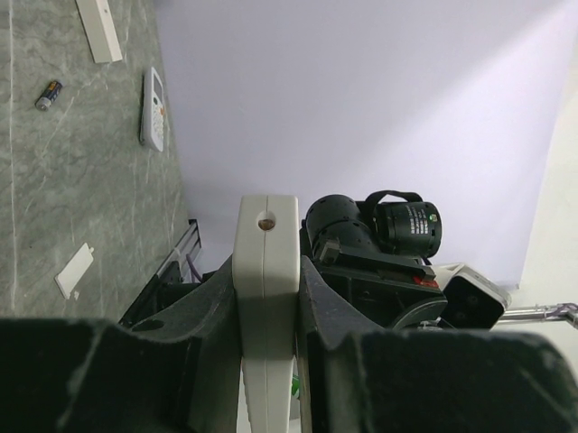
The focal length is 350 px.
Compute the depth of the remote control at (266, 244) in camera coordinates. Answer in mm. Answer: It's roughly 104 millimetres from the lens.
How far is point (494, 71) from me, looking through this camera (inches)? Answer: Close to 30.1 inches.
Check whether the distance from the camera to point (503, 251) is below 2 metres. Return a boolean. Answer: true
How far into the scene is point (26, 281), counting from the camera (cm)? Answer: Point (26, 281) sits about 28.9 centimetres away.
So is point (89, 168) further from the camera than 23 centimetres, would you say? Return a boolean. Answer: true
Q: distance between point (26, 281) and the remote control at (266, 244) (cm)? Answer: 28.3 centimetres
